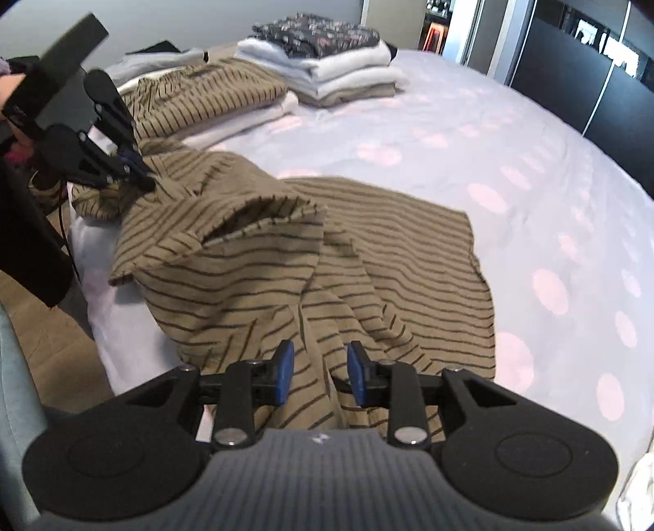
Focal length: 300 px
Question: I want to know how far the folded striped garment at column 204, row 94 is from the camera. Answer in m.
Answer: Maybe 0.364 metres.

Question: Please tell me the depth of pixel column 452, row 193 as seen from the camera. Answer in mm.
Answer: 386 millimetres.

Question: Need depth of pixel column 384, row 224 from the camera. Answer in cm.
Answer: About 32.7 centimetres from the camera.

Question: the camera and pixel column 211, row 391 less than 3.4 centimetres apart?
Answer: No.

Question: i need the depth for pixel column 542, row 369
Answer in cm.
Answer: 23.7 centimetres from the camera.

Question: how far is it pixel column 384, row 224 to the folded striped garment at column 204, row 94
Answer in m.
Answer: About 0.320 metres apart.

